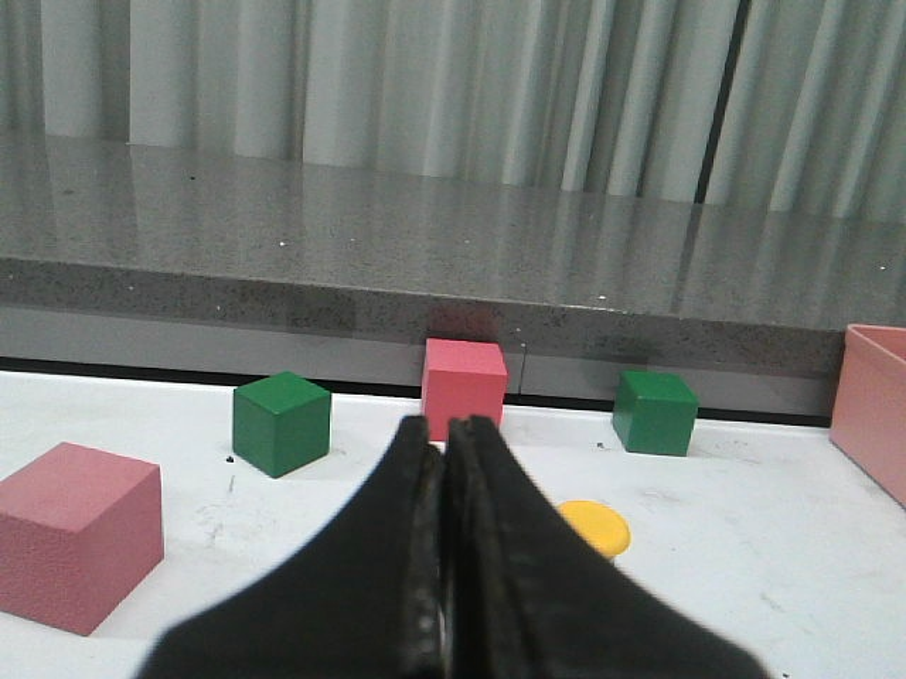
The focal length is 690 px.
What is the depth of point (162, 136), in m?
1.096
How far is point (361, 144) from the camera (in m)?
1.135
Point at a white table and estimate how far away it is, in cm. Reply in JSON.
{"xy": [738, 565], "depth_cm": 42.6}
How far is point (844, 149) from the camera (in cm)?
119.4
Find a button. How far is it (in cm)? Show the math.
Position in the image: (595, 526)
Edges: (576, 500), (626, 550)
Apparent size = √((626 - 576)² + (550 - 500)²) = 71 px
True size ≈ 3.3 cm
Distance = focal length · true size / apparent size = 690 · 3.3 / 71 = 32.1 cm
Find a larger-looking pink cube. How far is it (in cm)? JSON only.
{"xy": [75, 532], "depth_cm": 30.6}
